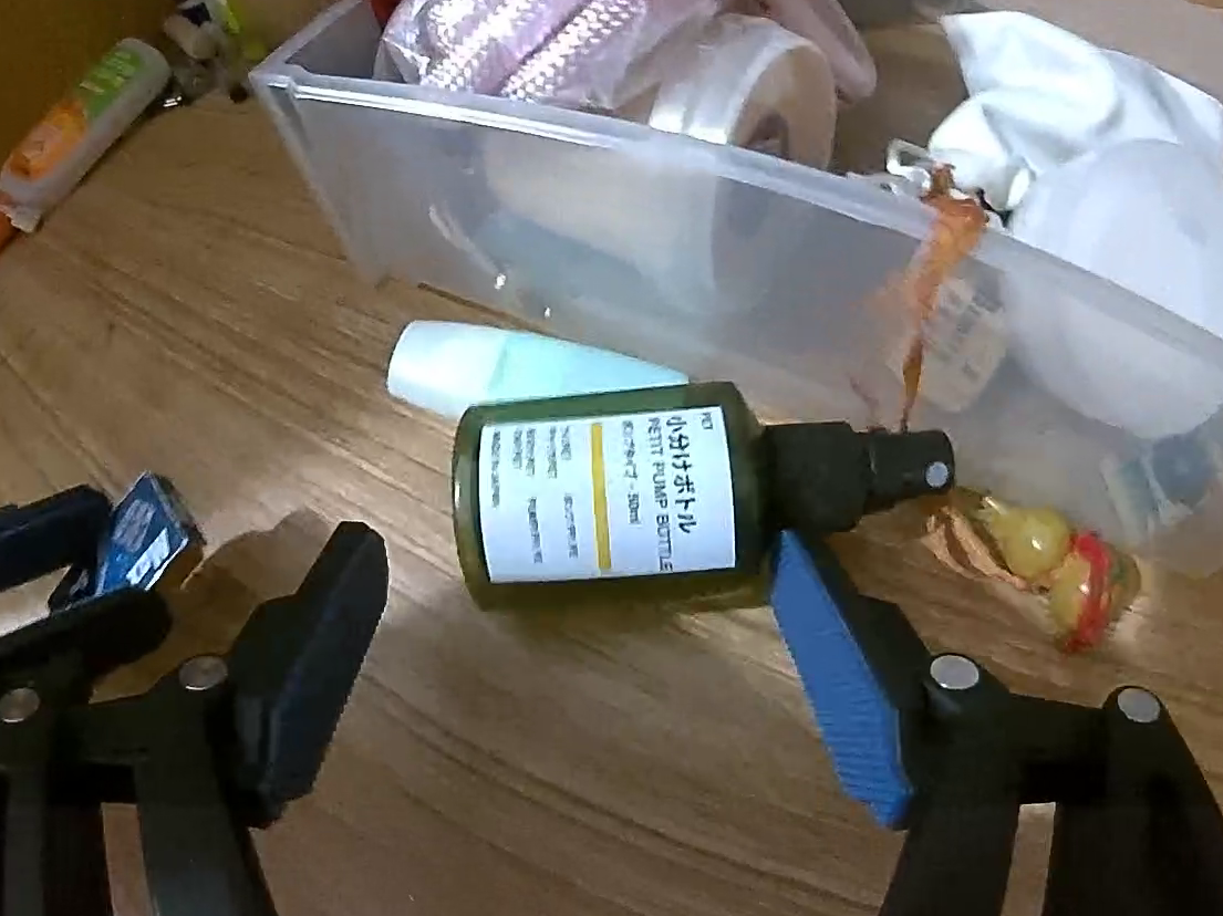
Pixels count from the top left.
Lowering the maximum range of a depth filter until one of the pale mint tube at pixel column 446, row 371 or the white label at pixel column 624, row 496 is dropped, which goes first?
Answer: the pale mint tube
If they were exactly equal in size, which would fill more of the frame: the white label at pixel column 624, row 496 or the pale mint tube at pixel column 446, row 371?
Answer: the white label
